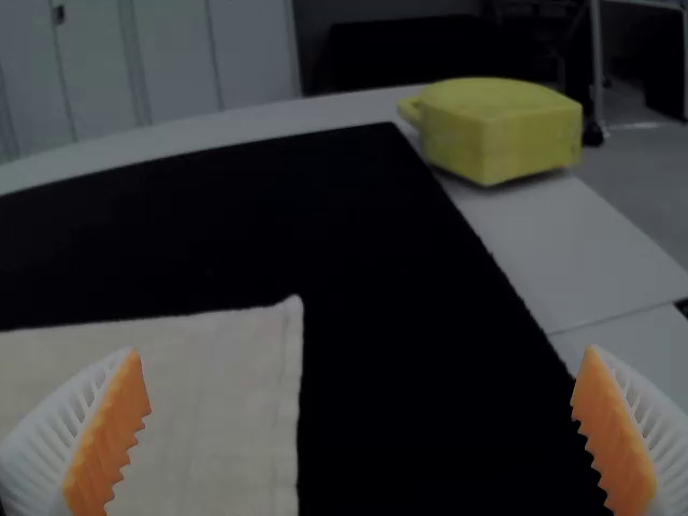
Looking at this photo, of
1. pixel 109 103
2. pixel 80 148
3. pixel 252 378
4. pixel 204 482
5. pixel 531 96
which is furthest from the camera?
pixel 109 103

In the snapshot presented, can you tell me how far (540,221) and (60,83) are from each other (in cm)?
322.6

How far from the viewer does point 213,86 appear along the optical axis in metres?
3.188

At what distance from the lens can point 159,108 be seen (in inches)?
125.63

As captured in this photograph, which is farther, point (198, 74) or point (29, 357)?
point (198, 74)

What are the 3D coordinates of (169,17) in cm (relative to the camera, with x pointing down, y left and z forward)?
(-141.2, 102.6, 291.6)

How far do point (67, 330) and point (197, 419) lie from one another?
0.186 meters

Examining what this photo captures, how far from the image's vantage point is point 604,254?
0.537 meters

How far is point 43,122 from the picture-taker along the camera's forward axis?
3058 mm

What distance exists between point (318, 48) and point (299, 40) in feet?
0.450

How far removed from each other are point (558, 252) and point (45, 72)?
10.865 ft

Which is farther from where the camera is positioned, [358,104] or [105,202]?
[358,104]

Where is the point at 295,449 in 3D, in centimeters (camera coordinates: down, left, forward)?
(10.8, 3.4, 34.1)

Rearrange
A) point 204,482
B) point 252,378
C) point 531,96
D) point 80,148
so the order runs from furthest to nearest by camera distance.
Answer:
1. point 80,148
2. point 531,96
3. point 252,378
4. point 204,482

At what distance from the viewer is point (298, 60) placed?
3.451 m

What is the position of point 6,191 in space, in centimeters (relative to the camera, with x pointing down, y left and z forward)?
(-13.2, 59.1, 84.5)

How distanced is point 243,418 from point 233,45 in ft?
10.147

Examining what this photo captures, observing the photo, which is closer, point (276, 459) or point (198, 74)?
point (276, 459)

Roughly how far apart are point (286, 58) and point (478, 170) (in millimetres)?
2800

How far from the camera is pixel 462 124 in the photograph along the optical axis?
648mm

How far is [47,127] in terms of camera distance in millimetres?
3083

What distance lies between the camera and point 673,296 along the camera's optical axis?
0.466 m

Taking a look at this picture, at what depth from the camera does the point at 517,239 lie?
22.64 inches
